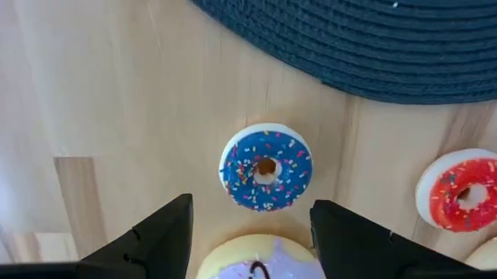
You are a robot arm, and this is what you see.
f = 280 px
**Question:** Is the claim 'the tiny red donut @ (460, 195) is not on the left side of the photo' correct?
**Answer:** Yes

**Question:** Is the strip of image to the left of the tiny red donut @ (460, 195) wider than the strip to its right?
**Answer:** Yes

